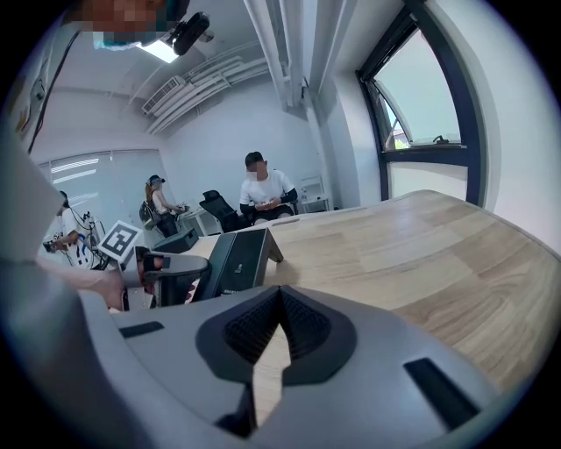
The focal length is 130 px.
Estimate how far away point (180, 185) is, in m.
2.50
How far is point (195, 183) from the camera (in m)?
2.45
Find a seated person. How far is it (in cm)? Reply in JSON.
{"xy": [264, 197], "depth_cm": 134.1}
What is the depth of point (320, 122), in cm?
158.9
